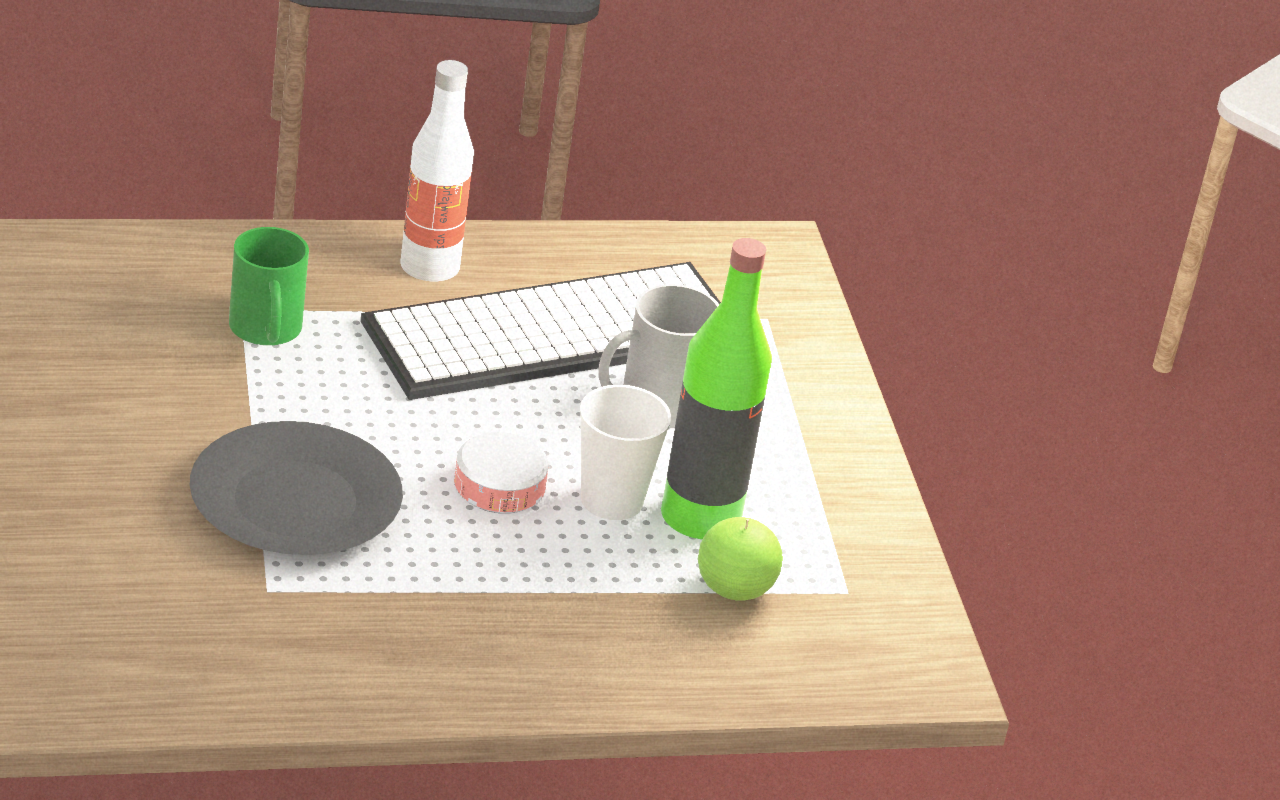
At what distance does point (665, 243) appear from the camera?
11.607ft

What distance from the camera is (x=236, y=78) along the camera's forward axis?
5.298 meters

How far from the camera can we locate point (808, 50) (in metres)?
5.587

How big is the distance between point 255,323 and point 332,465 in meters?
0.204

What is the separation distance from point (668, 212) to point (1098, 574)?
950 mm

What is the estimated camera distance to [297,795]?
13.341ft

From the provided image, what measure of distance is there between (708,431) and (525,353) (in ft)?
0.994

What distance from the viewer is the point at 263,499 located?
3.118 metres

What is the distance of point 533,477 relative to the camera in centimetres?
314.4

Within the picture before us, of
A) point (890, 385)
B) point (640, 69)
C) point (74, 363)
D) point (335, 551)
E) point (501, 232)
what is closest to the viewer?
point (335, 551)

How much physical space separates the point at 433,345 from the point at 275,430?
0.692ft

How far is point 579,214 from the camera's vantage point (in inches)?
201.64

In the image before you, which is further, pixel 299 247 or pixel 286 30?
pixel 286 30

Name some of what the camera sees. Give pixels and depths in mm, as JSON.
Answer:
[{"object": "mug", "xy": [268, 285], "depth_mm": 3268}, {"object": "bottle", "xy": [720, 404], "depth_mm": 3067}]

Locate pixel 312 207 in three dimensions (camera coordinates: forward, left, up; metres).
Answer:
(5.046, 0.480, 0.282)

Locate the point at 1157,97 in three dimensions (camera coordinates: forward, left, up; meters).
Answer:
(5.611, -0.844, 0.493)

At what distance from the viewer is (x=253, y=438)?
3170 millimetres

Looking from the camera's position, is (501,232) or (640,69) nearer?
(501,232)
